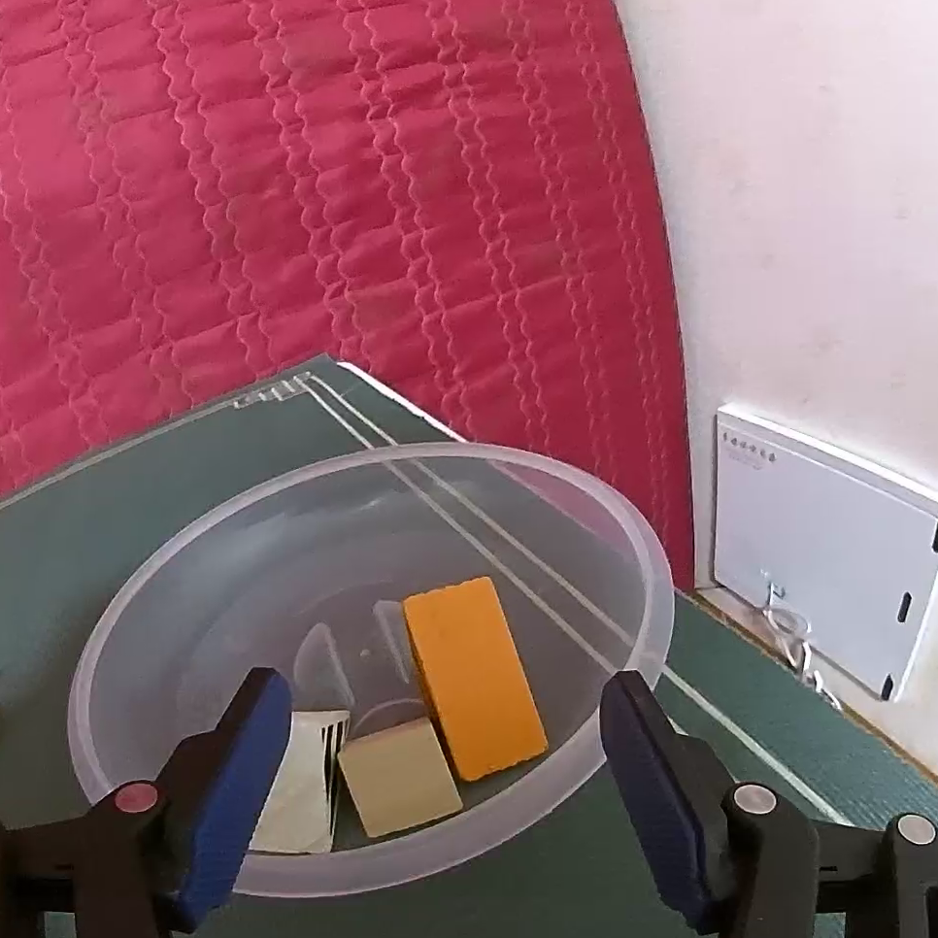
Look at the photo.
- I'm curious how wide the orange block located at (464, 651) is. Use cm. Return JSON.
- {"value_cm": 3.0}
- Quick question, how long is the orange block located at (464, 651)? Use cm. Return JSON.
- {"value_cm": 5.9}
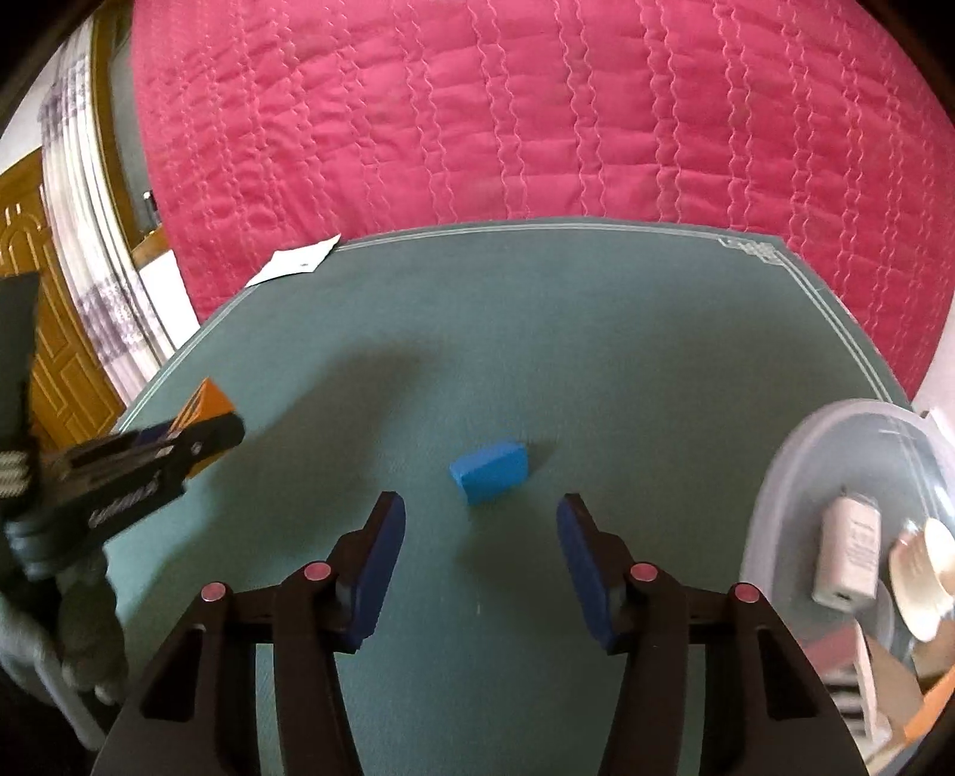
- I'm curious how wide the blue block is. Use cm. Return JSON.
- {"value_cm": 3.2}
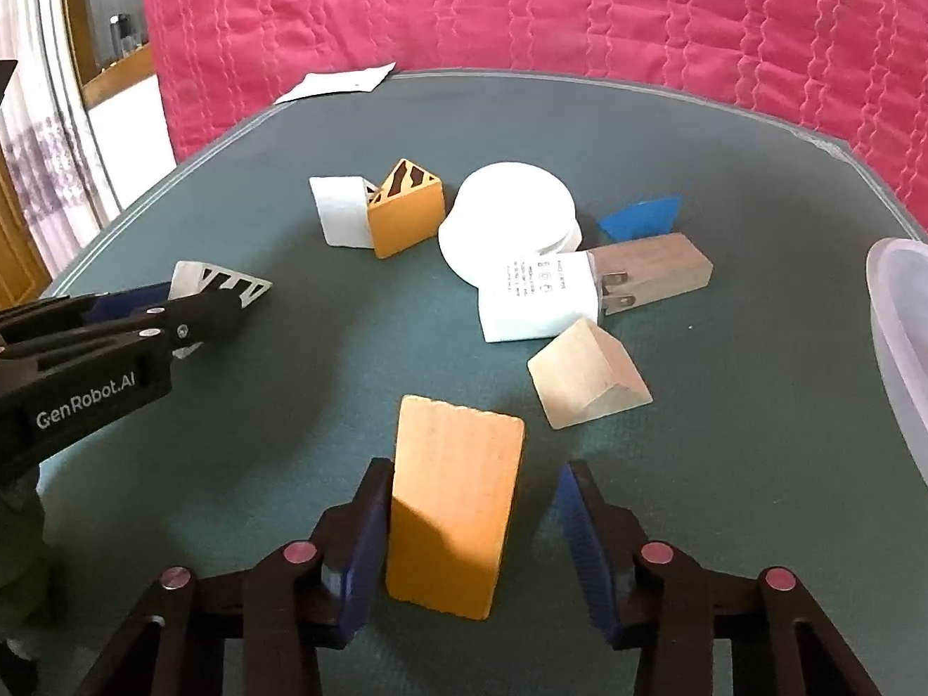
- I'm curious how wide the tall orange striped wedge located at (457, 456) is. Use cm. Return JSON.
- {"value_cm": 2.8}
